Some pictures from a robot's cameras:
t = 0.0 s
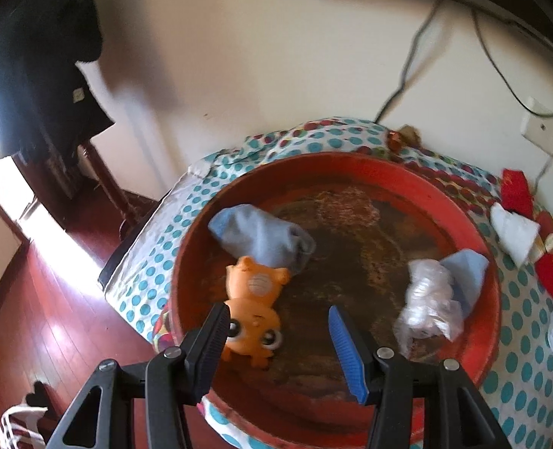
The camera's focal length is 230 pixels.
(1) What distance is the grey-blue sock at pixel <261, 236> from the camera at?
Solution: About 0.203 m from the camera.
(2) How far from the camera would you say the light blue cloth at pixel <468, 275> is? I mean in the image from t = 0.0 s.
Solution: 0.153 m or so.
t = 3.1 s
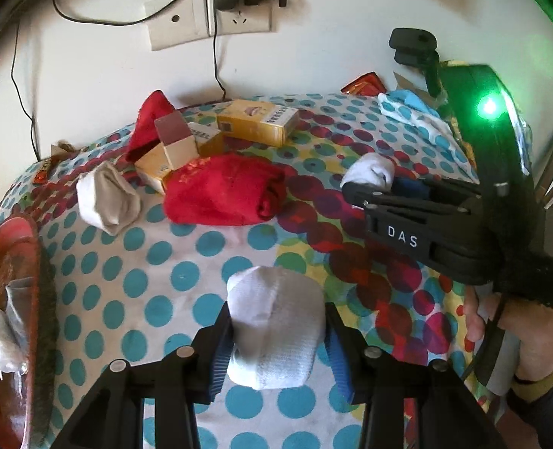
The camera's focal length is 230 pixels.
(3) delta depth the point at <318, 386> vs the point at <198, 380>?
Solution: Around 0.061 m, I think.
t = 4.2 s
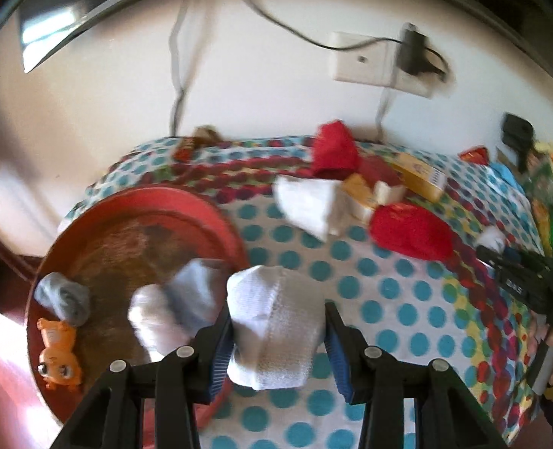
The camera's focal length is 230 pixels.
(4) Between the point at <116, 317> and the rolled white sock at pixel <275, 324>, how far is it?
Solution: Straight line: 0.218 m.
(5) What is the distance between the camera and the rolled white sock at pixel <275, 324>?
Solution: 0.091 m, roughly.
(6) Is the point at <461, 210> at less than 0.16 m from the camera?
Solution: No.
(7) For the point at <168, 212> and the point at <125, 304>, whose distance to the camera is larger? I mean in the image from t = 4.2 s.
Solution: Farther: the point at <168, 212>
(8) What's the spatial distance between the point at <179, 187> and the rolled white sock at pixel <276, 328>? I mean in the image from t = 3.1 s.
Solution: approx 0.139 m
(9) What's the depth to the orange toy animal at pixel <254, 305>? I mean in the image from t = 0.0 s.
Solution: I'd say 0.165 m.
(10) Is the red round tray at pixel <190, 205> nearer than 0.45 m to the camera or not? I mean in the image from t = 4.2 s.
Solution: Yes.
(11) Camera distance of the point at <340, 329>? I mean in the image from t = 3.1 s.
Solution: Approximately 0.086 m.
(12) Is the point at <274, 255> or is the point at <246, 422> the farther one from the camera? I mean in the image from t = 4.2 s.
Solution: The point at <274, 255> is the more distant one.
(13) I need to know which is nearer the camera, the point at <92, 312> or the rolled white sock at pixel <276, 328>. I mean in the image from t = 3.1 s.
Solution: The rolled white sock at pixel <276, 328>, it seems.
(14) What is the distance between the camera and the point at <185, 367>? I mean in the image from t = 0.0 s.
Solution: About 0.065 m.
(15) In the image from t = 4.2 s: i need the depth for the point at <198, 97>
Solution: 0.346 m from the camera.
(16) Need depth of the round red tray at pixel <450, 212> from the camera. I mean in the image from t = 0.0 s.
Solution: Around 0.225 m.
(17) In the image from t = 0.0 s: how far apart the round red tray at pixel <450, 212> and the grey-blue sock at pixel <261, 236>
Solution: Estimated: 0.226 m.
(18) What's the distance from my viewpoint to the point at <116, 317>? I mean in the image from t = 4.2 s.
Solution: It's roughly 0.200 m from the lens.
